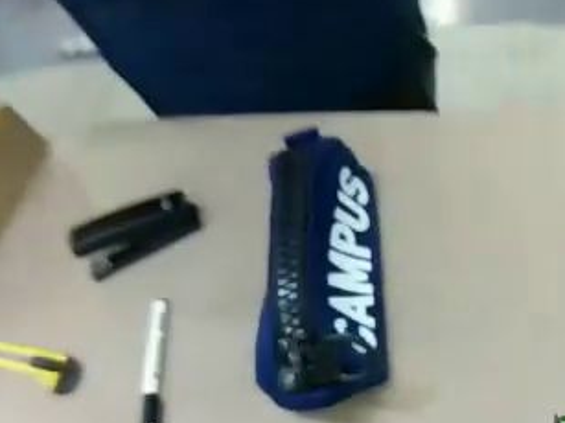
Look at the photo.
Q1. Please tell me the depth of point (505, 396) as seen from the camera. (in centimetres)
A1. 41.1 centimetres

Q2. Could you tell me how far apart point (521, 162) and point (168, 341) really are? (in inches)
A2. 12.8 inches

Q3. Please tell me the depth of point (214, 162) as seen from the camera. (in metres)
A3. 0.653 metres

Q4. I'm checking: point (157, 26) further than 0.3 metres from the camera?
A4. yes

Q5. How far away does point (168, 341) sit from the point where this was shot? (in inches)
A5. 21.7 inches

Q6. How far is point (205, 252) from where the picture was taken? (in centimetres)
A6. 58.9 centimetres

